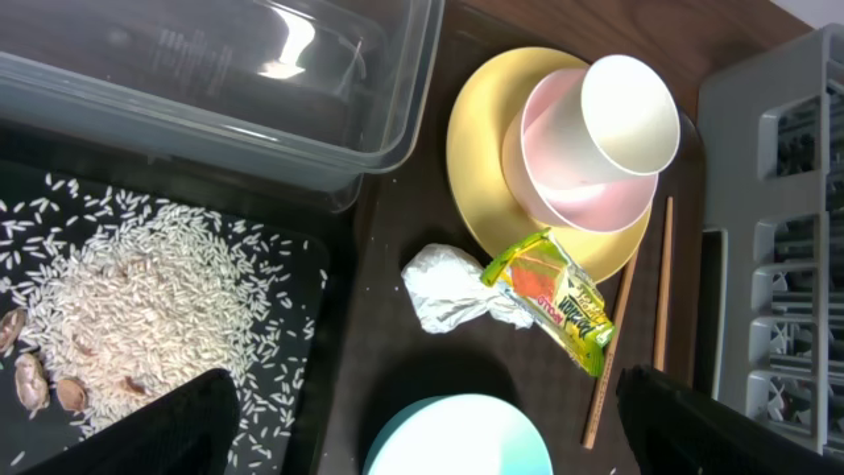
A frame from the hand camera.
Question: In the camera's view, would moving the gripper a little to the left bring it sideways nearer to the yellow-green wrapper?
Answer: no

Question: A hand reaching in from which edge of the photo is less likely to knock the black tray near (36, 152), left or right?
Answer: right

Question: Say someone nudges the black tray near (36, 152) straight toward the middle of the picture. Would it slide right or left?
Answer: right

